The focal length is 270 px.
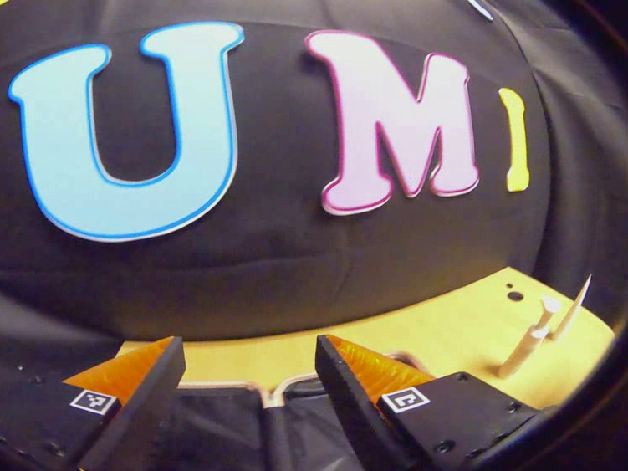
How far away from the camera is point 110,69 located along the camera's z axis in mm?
197

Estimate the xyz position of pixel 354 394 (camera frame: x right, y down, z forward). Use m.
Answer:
(0.019, 0.067, 0.085)

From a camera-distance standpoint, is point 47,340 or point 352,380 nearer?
point 352,380

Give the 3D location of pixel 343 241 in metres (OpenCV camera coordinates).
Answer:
(0.045, 0.010, 0.414)

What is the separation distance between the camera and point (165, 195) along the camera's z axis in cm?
28.3

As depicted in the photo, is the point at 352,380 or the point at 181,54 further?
the point at 181,54

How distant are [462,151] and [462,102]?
11.0 cm

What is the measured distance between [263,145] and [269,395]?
1.295 ft

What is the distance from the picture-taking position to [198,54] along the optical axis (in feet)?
0.768

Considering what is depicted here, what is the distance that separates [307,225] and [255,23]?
0.332 meters

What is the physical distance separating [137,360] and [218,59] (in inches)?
13.65

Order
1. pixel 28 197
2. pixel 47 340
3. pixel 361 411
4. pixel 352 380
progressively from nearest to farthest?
pixel 361 411 < pixel 352 380 < pixel 28 197 < pixel 47 340

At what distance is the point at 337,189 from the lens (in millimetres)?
371

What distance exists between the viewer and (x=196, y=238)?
1.081 ft

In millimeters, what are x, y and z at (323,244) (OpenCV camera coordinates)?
(14, 16, 404)

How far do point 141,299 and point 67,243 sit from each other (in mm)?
159

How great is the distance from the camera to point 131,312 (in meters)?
0.368

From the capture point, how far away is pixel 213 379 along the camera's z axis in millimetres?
404

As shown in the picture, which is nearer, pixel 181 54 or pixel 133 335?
pixel 181 54

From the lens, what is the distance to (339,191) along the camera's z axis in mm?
373

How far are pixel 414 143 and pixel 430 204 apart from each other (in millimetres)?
125

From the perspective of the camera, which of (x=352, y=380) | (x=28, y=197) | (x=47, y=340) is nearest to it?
(x=352, y=380)

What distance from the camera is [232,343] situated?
50.3 centimetres
